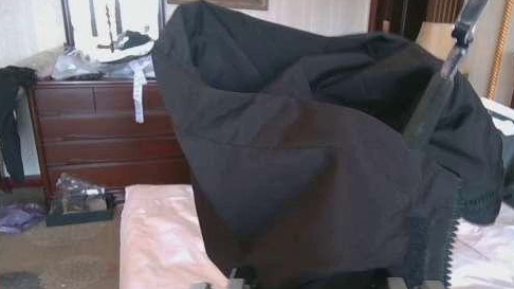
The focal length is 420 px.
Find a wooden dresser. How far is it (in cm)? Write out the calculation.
Pixel: (89, 137)
Edge pixels: (99, 80), (119, 200)
Size in the image = sqrt((119 - 99)^2 + (200 - 80)^2) = 122 px
Actual size ≈ 86.5 cm
Depth = focal length * actual size / size in the image = 420 * 86.5 / 122 = 297.8 cm
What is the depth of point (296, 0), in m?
3.562
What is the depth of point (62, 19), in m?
2.997
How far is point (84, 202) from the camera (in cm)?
288.5
